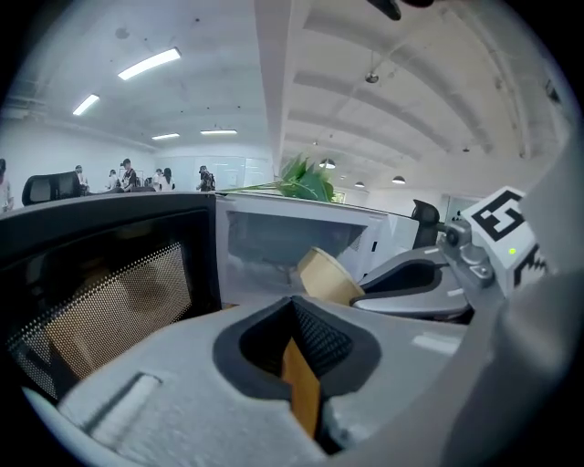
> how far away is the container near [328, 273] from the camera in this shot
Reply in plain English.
The depth of the container near [328, 273] is 0.14 meters.
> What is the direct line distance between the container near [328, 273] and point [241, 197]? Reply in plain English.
Straight-line distance, the container near [328, 273] to point [241, 197]: 0.18 meters.
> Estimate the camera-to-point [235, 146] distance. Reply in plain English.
Along the camera's viewing axis, point [235, 146] is 4.29 meters out.
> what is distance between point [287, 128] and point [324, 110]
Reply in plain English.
The distance of point [287, 128] from point [324, 110] is about 1.48 meters.
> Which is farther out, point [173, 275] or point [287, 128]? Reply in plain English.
Between point [173, 275] and point [287, 128], the one lying at greater depth is point [287, 128].
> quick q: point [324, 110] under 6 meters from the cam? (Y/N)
Y
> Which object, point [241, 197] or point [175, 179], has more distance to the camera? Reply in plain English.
Between point [241, 197] and point [175, 179], the one lying at greater depth is point [175, 179].
